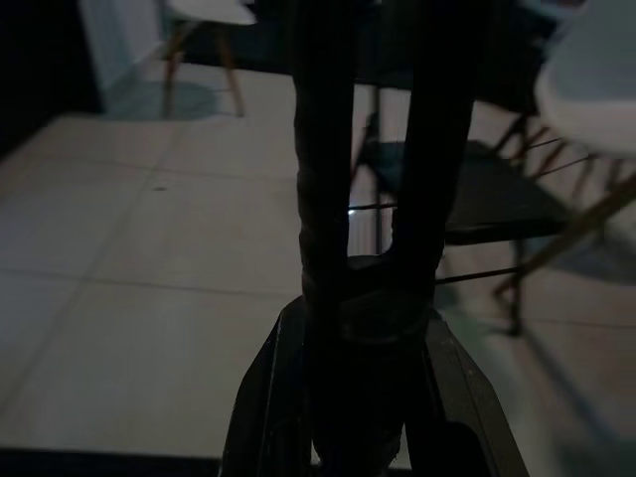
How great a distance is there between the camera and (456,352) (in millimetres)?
74

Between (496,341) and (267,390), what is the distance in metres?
1.05

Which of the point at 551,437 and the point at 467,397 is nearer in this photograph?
the point at 467,397

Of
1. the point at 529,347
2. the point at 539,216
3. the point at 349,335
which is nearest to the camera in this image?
the point at 349,335

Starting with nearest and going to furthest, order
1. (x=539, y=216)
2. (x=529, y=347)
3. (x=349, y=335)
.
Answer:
(x=349, y=335) < (x=539, y=216) < (x=529, y=347)

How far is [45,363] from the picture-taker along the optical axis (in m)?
0.84

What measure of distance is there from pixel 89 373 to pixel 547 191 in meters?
1.04

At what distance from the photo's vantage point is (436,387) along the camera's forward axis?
2.71 inches

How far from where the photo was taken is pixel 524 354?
0.96 m

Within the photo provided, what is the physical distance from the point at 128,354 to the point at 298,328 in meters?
0.93

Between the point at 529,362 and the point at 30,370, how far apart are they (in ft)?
3.58

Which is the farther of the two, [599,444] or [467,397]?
[599,444]

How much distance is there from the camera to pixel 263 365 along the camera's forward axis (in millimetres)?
72

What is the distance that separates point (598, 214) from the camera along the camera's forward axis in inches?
35.11

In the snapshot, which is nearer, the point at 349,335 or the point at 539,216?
the point at 349,335

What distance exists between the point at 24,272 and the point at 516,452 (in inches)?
47.11

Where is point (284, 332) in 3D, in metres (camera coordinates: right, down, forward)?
(-0.006, 0.018, 0.076)

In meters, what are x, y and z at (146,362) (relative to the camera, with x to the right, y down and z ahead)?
(-0.363, 0.273, 0.865)

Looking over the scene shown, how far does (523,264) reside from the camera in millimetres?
984

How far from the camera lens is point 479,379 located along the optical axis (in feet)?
0.24

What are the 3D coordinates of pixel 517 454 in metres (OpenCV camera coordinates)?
(0.032, 0.035, 0.064)

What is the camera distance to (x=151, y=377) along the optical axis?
844mm

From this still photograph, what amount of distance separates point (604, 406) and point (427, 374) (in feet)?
3.52
